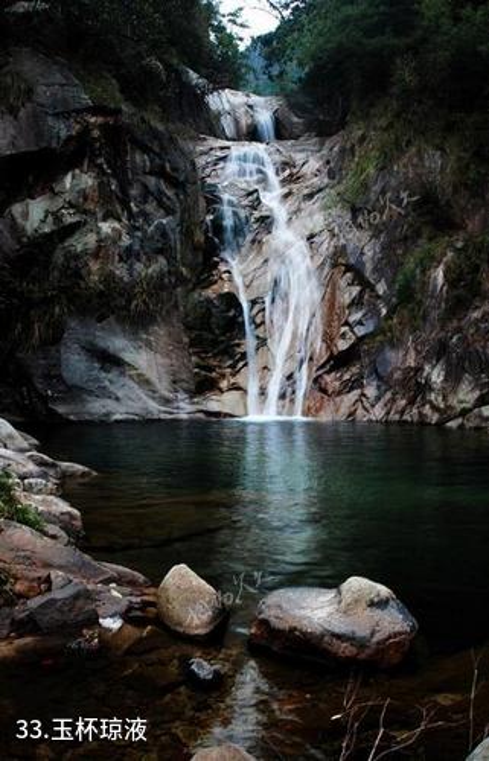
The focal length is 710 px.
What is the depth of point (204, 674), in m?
4.71
